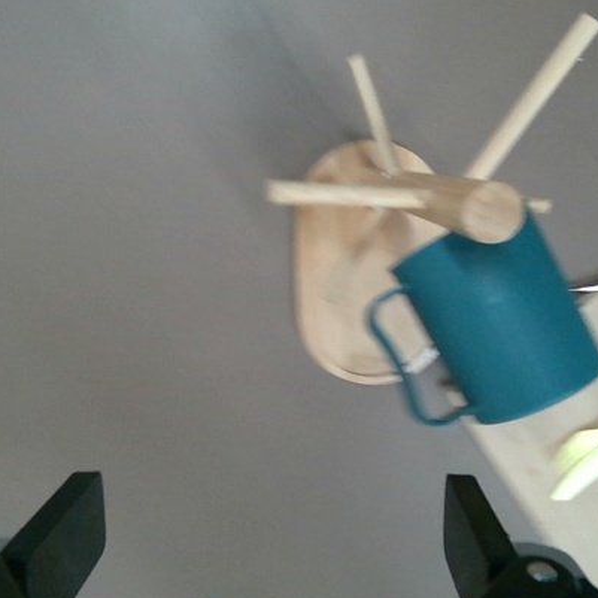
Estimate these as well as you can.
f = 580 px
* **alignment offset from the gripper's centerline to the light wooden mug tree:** 4 centimeters right, 4 centimeters up
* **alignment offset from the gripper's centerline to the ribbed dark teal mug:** 10 centimeters right, 4 centimeters up
